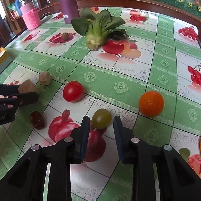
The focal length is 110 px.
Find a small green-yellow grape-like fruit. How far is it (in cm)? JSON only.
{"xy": [102, 118], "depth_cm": 13.1}
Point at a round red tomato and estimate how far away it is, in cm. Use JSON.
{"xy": [73, 91], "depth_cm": 14.9}
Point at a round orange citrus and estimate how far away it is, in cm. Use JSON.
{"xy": [151, 103], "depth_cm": 12.3}
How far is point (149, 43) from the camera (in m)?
0.237
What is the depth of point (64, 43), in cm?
26.8
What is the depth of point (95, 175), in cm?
10.6
